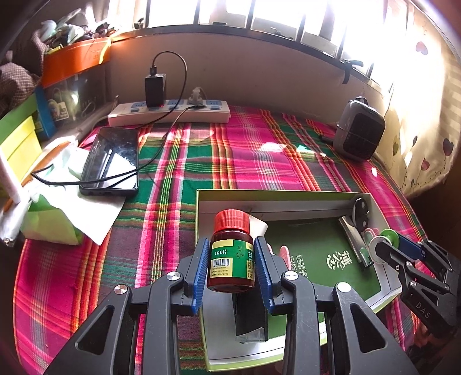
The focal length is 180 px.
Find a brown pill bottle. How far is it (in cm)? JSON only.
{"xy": [231, 264], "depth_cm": 10.0}
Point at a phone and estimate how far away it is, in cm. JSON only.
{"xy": [112, 155], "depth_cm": 19.8}
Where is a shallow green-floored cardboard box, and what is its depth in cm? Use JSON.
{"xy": [301, 220], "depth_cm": 19.5}
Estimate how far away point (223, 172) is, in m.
0.232
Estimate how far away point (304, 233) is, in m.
0.183
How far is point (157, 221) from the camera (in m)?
0.170
